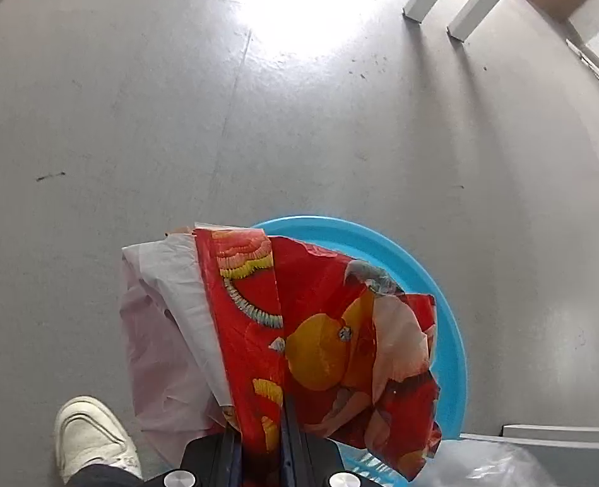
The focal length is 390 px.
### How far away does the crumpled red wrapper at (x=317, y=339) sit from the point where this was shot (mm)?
118 millimeters.

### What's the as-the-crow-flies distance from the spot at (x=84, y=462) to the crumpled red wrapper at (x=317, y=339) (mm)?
Roughly 392 millimeters in a straight line.

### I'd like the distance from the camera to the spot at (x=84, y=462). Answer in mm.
336 millimeters or so.

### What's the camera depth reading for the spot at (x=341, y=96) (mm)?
729 millimeters from the camera.

